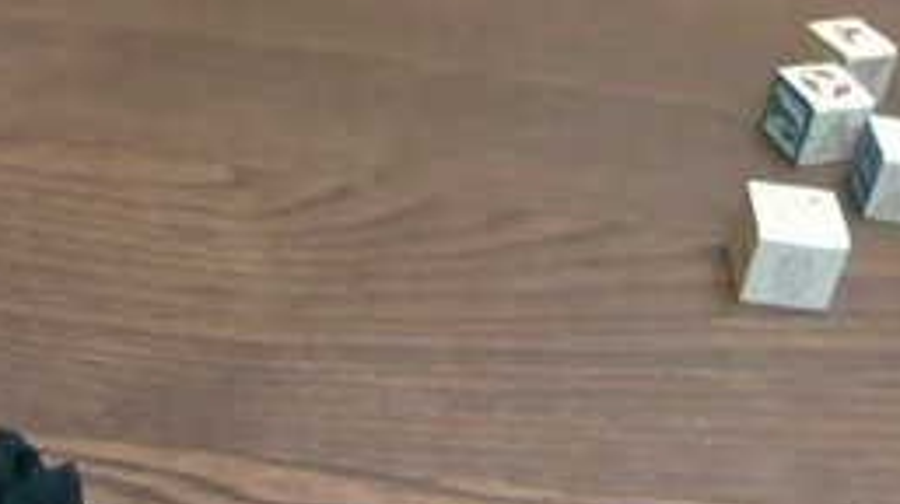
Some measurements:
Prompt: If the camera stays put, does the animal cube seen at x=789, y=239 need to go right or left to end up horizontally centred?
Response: left

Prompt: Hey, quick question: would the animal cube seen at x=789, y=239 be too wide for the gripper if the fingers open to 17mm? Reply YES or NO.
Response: YES.

